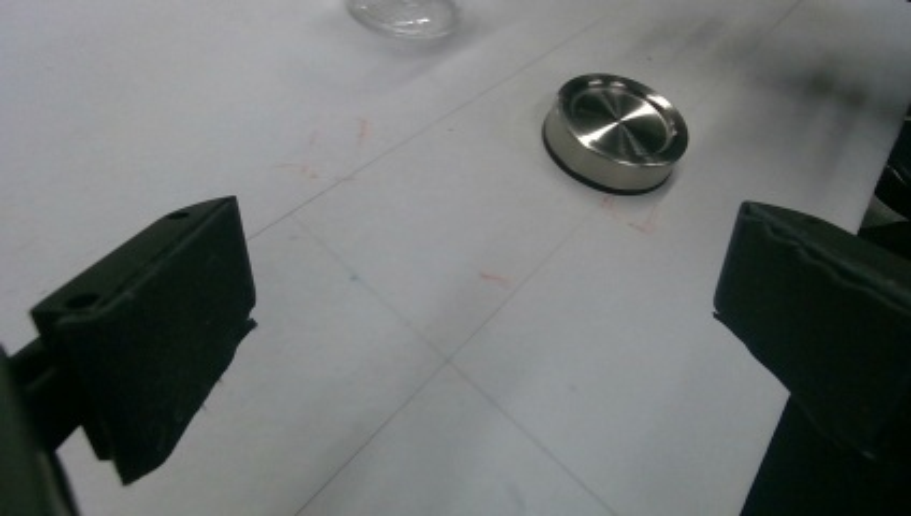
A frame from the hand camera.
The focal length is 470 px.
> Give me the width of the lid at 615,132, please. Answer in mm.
66 millimeters
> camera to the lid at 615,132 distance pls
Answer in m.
0.234 meters
